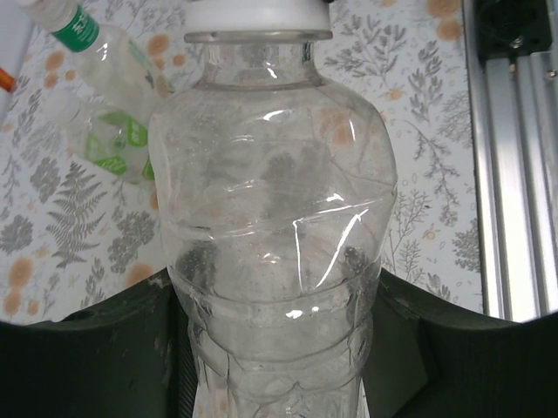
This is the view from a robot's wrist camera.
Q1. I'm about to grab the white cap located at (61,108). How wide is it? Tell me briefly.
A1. 3.1 cm, roughly.

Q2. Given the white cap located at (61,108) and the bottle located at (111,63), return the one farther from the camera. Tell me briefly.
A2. The bottle.

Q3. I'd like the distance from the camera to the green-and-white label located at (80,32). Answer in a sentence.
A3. Its depth is about 32.7 cm.

